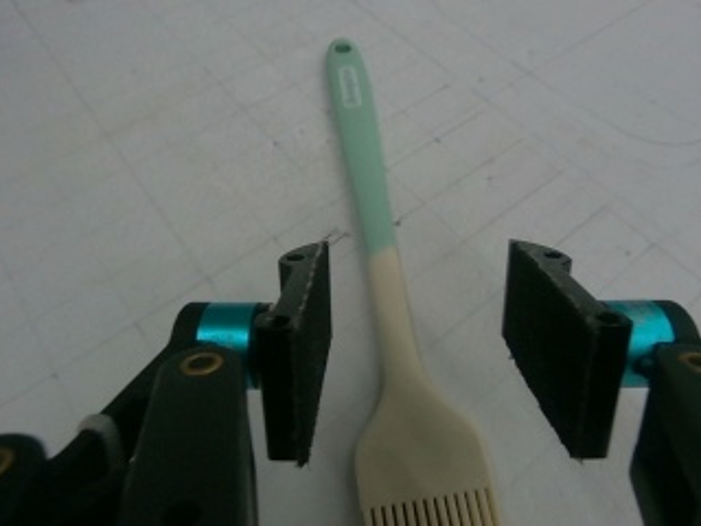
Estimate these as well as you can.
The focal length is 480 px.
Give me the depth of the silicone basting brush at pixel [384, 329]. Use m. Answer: 0.136 m.
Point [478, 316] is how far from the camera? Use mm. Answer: I'd estimate 138 mm.
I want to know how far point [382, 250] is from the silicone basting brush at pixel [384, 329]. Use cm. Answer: Around 2.7 cm, point to point.
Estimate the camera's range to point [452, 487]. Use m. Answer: It's about 0.110 m away.
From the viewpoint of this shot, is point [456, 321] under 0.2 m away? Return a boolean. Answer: True
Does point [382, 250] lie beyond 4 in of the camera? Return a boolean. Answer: True
